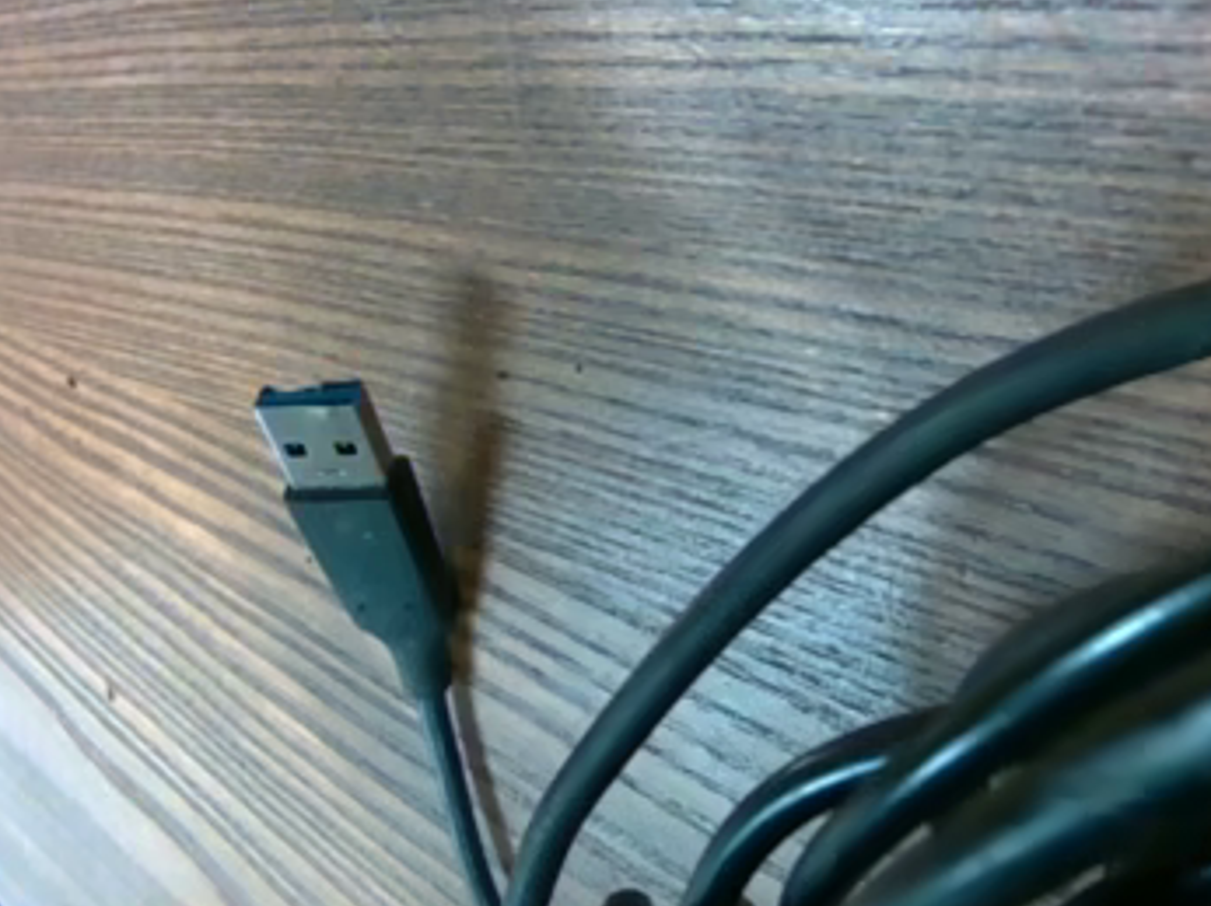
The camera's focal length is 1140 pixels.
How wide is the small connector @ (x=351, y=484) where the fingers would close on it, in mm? 15 mm
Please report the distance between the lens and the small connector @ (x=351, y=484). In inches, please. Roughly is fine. 5 in
